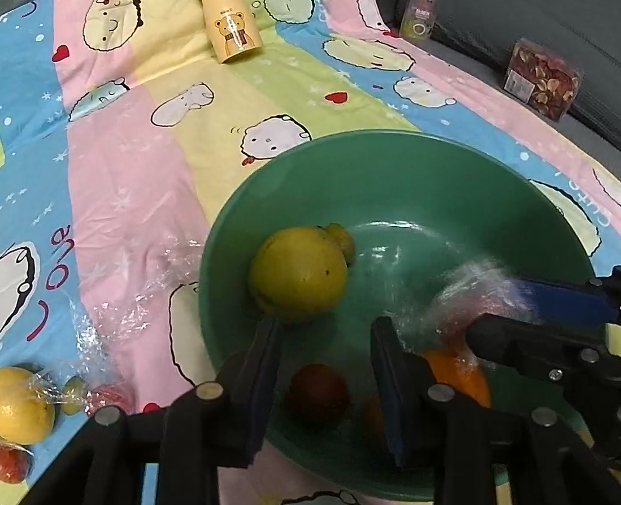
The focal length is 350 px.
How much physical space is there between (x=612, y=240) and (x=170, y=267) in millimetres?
414

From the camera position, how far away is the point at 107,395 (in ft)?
0.545

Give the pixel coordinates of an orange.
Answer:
(459, 369)

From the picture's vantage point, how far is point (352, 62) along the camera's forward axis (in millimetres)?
456

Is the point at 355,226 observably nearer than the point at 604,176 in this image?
Yes

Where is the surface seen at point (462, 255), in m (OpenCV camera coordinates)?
(0.108, 0.003, 0.231)

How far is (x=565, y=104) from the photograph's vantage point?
40.7 centimetres

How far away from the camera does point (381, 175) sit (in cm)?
22.4

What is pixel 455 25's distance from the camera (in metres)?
0.523

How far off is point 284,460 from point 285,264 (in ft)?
0.323

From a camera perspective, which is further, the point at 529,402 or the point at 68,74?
the point at 68,74

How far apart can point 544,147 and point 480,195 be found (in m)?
0.269

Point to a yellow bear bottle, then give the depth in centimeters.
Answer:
[228,20], 38.6 centimeters

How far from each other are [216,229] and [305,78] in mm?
323

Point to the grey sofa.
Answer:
(611,38)

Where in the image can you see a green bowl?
(442, 185)

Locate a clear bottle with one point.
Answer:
[418,4]

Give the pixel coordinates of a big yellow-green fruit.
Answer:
[298, 274]

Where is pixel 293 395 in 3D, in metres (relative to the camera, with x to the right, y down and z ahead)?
(-0.009, 0.072, 0.164)

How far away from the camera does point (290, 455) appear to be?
104 millimetres

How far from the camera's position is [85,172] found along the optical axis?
0.943 ft

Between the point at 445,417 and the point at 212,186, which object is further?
the point at 212,186

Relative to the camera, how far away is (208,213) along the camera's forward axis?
0.854ft
